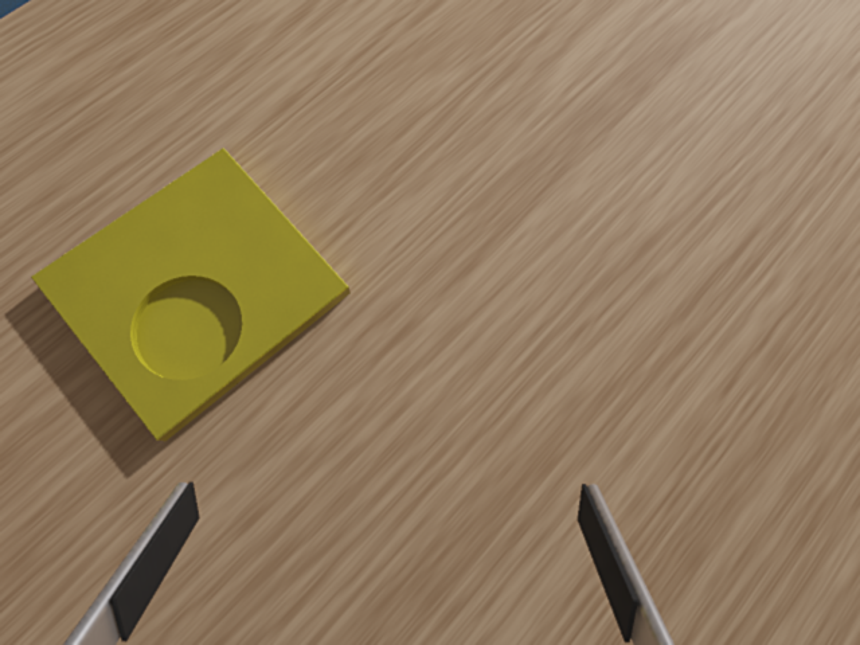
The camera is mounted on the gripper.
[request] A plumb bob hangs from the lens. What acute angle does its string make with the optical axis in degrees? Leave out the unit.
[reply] 16
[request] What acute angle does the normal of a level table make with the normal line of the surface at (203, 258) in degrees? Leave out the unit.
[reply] 0
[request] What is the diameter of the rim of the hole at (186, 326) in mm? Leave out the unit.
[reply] 43
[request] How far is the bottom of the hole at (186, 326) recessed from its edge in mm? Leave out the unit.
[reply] 5
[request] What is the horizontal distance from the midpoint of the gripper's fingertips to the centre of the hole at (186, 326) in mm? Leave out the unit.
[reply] 104
